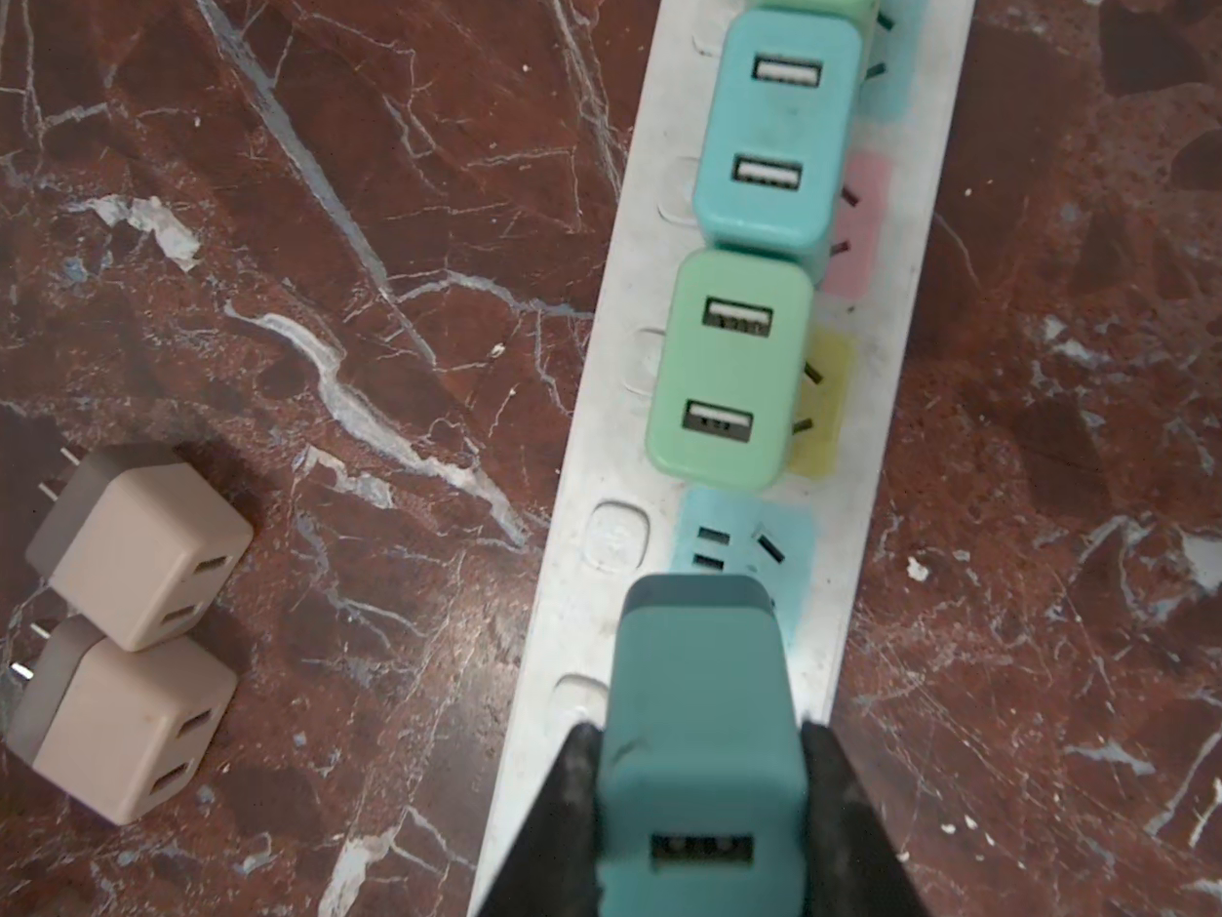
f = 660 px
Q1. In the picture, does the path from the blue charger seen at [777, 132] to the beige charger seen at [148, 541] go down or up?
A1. down

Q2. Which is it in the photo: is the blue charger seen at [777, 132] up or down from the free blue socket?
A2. up

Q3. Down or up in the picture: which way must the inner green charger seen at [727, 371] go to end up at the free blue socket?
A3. down

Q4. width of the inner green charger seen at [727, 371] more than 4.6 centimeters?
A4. no

